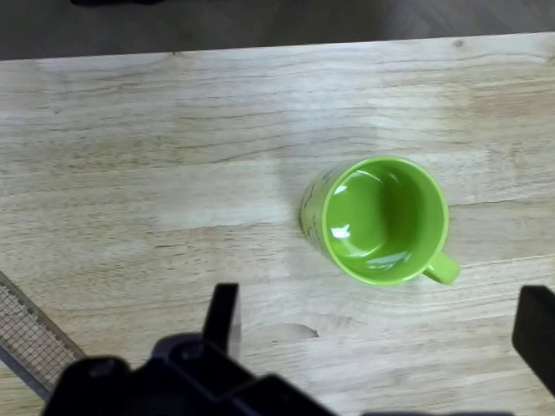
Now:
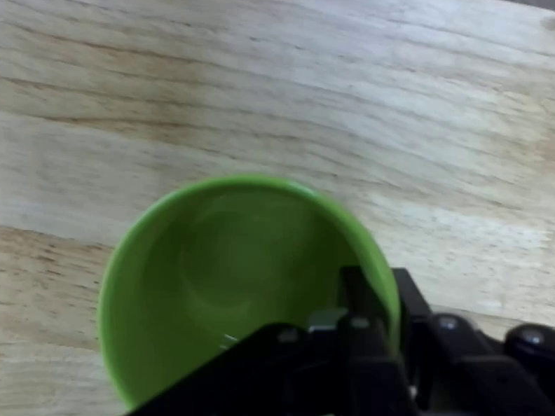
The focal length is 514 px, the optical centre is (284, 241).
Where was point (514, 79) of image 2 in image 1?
[447, 76]
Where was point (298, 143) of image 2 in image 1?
[346, 139]
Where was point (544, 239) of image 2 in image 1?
[487, 155]
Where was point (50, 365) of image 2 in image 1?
[244, 298]
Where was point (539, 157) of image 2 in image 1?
[472, 112]
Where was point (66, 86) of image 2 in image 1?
[219, 142]
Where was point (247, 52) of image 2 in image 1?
[308, 99]
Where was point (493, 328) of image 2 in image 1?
[475, 210]
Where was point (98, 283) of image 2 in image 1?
[261, 245]
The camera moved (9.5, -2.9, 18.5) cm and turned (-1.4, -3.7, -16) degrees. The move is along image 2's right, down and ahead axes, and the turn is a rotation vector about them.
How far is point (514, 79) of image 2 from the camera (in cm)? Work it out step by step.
Same point in image 1: (447, 76)
Lens distortion: small
With the camera's turn undone = (447, 76) rotated by (1.4, 3.7, 16) degrees = (528, 116)
Disparity in y = 116 - 79 = 37 px
Pixels from centre = 116 - 241 = -125 px
Depth = (focal length * move down - pixels from centre * move ahead) / disparity = (514 * (-2.9) - (-125) * 18.5) / 37 = (-1490.6 - (-2312.5)) / 37 = 821.9 / 37 = 22.2 cm
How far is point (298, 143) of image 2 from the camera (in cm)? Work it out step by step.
Same point in image 1: (346, 139)
Lens distortion: small
With the camera's turn undone = (346, 139) rotated by (1.4, 3.7, 16) degrees = (408, 151)
Disparity in x = 408 - 298 = 110 px
Pixels from centre = 408 - 284 = 124 px
Depth = (focal length * move right - pixels from centre * move ahead) / disparity = (514 * 9.5 - 124 * 18.5) / 110 = (4883 - 2294) / 110 = 2589 / 110 = 23.5 cm
